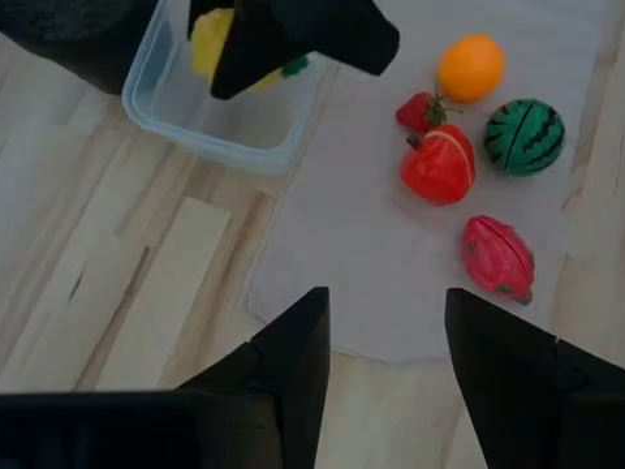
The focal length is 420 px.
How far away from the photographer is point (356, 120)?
37.4 cm

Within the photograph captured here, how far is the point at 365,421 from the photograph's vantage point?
32.9cm

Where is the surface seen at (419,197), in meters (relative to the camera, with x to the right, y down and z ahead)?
(0.093, -0.032, 0.359)

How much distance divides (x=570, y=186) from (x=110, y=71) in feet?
1.29

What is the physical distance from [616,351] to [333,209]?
269 millimetres

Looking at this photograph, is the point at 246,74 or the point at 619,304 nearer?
the point at 246,74

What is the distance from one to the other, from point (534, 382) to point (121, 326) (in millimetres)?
346

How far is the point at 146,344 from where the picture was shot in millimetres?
346

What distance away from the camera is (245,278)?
1.158 ft

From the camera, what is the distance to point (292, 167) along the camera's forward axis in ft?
1.20

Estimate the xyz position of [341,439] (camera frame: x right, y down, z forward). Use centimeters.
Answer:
(2.3, 16.1, 32.8)

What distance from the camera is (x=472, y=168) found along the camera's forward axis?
12.81 inches

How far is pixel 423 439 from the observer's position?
325 millimetres

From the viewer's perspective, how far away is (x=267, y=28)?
0.21 m

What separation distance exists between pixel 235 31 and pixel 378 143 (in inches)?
7.19

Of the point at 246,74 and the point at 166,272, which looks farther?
the point at 166,272

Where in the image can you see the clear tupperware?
[219, 119]
